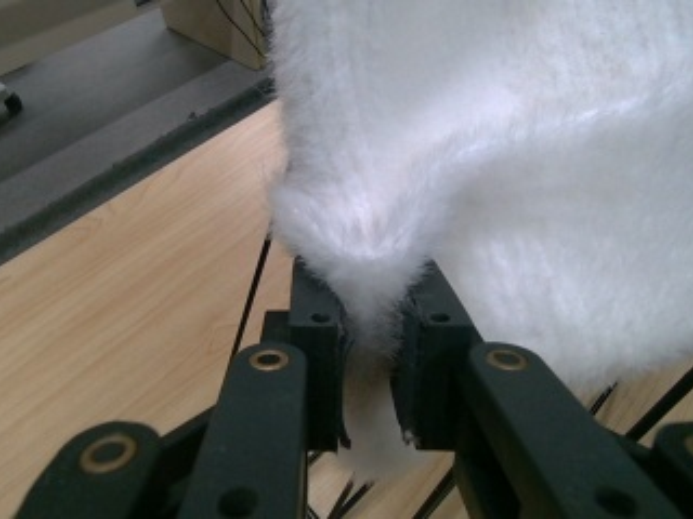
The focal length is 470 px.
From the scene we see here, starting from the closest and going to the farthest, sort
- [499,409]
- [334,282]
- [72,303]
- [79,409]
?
[499,409], [334,282], [79,409], [72,303]

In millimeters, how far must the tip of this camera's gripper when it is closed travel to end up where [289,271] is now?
240

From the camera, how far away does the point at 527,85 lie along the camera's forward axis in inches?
4.35

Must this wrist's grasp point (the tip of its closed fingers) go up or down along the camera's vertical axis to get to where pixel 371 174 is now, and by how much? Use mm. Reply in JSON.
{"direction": "up", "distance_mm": 24}

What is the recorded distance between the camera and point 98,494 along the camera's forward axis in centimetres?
4.8

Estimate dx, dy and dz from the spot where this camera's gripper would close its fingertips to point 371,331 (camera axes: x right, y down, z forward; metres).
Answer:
(0.003, 0.008, -0.019)

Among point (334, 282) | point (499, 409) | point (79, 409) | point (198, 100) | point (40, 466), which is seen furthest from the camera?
point (198, 100)

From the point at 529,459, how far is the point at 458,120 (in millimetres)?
74

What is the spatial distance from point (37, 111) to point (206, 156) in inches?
55.97

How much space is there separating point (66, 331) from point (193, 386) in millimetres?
107

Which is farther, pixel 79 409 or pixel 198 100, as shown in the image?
pixel 198 100

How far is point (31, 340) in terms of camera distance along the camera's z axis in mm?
309

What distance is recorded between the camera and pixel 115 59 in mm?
1671

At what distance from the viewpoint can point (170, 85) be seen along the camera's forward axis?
1.56 metres

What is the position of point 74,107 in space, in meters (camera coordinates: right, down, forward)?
(-0.904, -0.509, 1.483)

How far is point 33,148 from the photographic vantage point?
53.24 inches

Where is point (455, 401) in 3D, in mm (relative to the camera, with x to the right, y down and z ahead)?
(18, 23, 79)

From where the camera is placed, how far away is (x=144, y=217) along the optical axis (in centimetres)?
38.3

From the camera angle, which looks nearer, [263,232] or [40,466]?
[40,466]

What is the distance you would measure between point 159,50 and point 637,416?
74.33 inches

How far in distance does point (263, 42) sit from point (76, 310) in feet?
4.80

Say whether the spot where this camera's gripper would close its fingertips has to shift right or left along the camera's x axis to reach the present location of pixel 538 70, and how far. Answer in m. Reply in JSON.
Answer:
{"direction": "right", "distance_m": 0.042}

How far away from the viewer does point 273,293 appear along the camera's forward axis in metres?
0.34

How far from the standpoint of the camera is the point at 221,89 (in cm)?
154.1

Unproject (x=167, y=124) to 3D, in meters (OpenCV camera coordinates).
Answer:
(-0.558, -0.423, 1.419)

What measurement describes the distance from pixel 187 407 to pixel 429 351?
9.67 inches

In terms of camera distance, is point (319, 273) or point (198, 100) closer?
point (319, 273)
